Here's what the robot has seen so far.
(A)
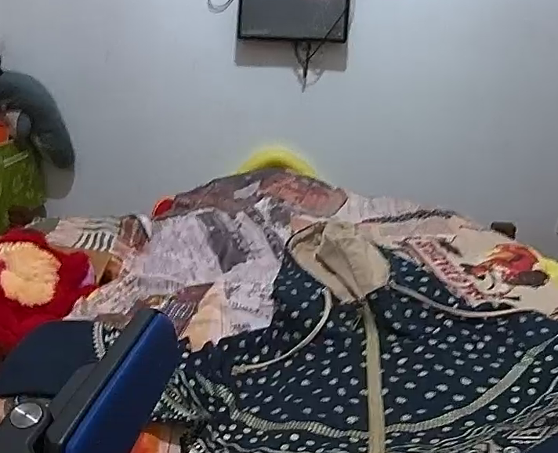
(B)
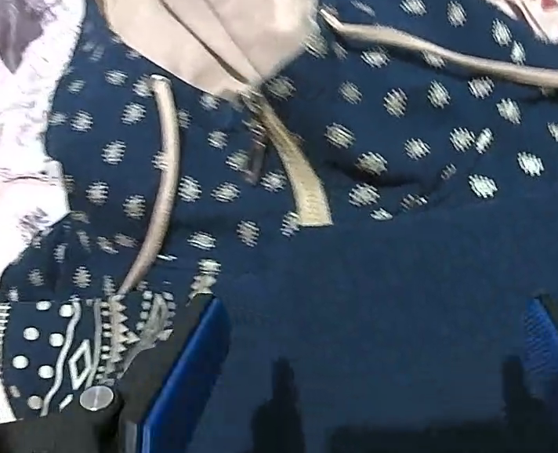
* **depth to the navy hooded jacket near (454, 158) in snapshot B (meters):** 0.2
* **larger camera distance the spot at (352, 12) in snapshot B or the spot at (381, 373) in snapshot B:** spot at (352, 12) in snapshot B
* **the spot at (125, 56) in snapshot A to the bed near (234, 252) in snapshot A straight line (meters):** 1.2
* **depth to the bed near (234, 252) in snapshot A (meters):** 0.9
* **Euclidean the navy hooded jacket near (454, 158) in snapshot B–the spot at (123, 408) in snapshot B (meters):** 0.2
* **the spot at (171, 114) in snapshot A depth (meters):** 1.8
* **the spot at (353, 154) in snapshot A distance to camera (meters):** 1.8
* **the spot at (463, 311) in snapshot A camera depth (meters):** 0.6
